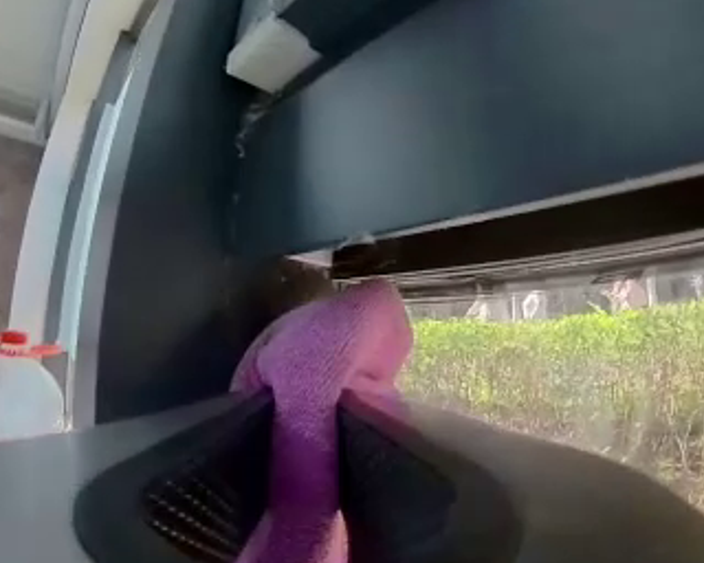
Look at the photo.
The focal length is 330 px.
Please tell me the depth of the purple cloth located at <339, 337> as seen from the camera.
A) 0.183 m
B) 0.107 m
B)

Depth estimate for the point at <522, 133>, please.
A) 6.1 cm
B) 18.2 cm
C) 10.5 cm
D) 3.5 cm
A)

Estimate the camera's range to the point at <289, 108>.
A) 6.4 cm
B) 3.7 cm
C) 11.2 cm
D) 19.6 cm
C)

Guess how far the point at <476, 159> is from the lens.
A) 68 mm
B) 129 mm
A)

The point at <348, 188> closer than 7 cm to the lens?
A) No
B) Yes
A)

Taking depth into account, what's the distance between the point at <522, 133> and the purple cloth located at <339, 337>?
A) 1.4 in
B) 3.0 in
B)

